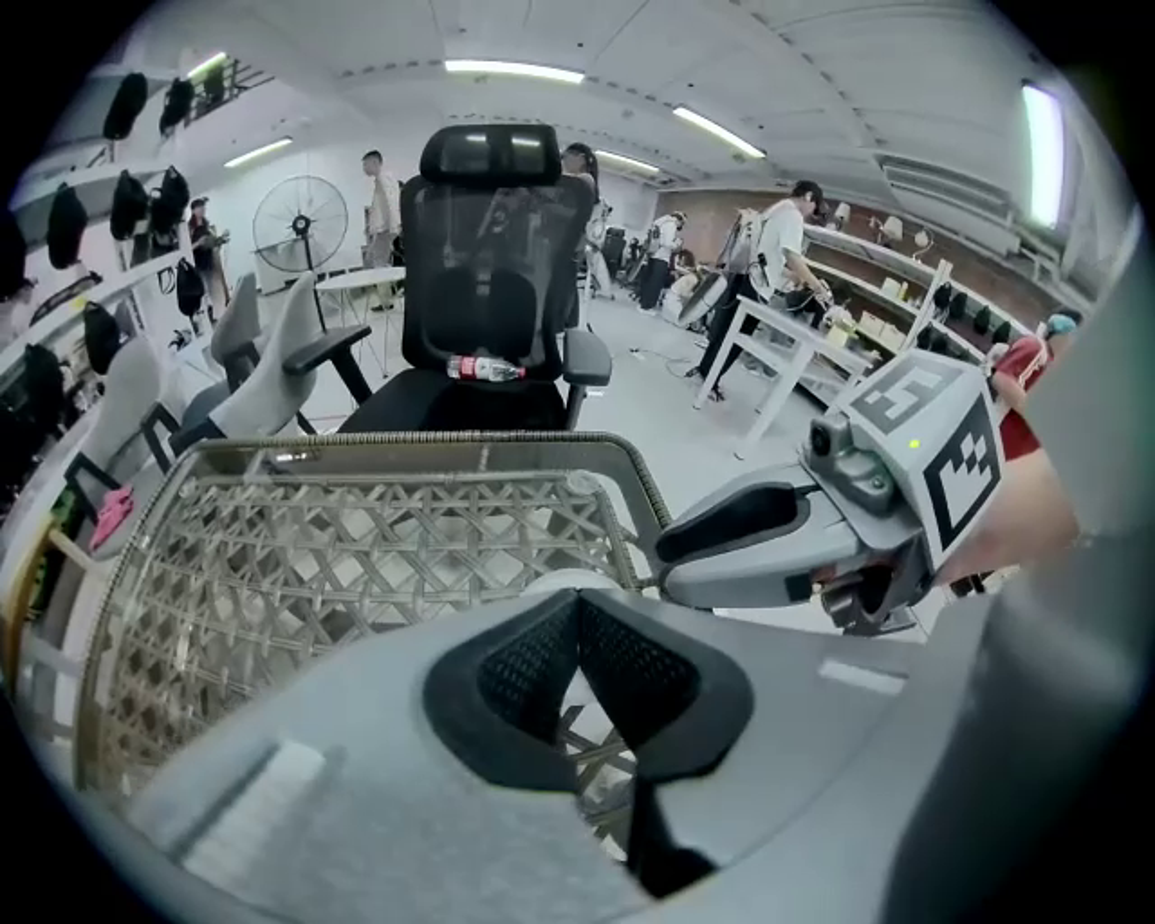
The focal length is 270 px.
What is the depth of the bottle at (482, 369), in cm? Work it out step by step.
True size ≈ 23.1 cm
Endpoints: (446, 369), (524, 369)
Apparent size = 524 - 446 = 78 px
Depth = focal length · true size / apparent size = 270 · 23.1 / 78 = 80.0 cm
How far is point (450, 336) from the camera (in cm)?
71.5
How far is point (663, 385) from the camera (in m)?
1.970
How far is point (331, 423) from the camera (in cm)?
115.6
